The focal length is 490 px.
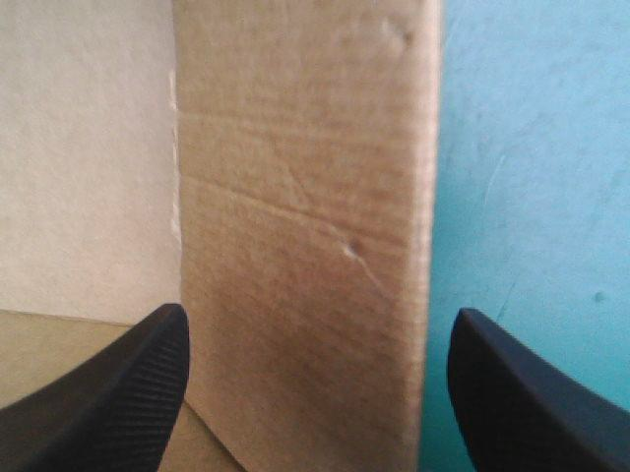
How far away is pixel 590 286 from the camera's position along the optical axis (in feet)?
0.64

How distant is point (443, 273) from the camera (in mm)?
203

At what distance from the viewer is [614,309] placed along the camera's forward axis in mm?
195

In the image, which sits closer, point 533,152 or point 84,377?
point 84,377

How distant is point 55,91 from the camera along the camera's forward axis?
208 mm

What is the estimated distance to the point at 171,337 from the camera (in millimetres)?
108

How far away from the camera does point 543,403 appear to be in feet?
0.26

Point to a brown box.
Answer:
(306, 188)

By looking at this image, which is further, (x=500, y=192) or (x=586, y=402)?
(x=500, y=192)

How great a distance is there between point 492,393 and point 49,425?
7.7cm

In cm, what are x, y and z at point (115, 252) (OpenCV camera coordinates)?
(-8.8, 1.8, 21.8)

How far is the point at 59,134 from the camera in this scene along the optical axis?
212 mm

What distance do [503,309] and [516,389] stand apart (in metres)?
0.12

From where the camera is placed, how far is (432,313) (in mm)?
206

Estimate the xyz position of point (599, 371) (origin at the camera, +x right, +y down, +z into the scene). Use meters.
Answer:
(0.116, 0.065, 0.200)

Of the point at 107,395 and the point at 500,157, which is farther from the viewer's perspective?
the point at 500,157

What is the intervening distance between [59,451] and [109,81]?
0.17 m

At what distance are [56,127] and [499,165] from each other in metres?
0.19
